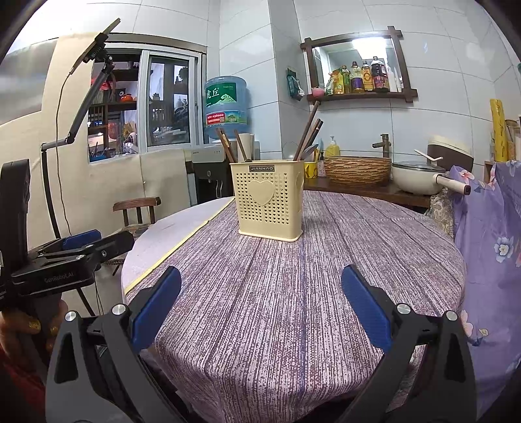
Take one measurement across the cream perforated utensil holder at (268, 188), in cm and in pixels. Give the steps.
Real size ≈ 15.6 cm
Edges: (267, 160), (267, 238)
Size in pixels = 238 - 160 = 78 px
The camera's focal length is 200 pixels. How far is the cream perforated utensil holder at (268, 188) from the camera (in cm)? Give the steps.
Distance = focal length × real size / size in pixels = 200 × 15.6 / 78 = 40.0 cm
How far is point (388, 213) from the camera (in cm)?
49.5
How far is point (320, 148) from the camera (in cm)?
132.7
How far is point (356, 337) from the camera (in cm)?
15.3
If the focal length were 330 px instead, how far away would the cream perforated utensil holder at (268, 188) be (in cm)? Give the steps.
Distance = focal length × real size / size in pixels = 330 × 15.6 / 78 = 66.0 cm
